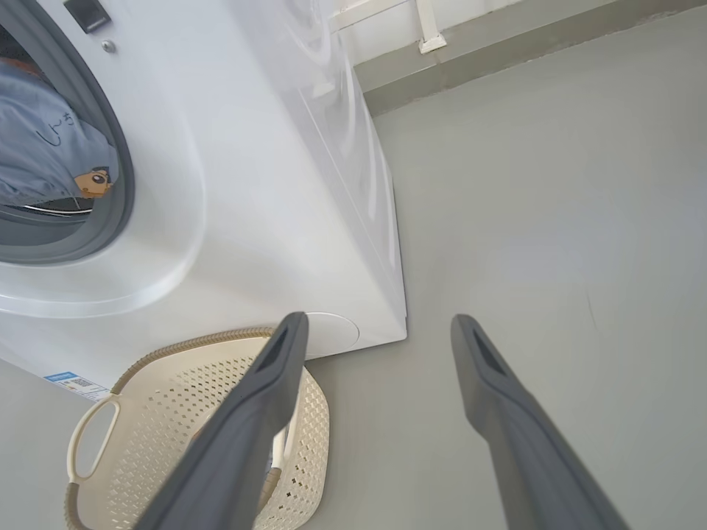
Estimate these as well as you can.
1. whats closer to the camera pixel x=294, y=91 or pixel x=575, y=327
pixel x=294, y=91
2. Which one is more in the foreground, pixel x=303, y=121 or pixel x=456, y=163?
pixel x=303, y=121
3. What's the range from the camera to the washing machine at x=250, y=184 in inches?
approx. 12.0 inches
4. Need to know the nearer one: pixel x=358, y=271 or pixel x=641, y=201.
pixel x=358, y=271
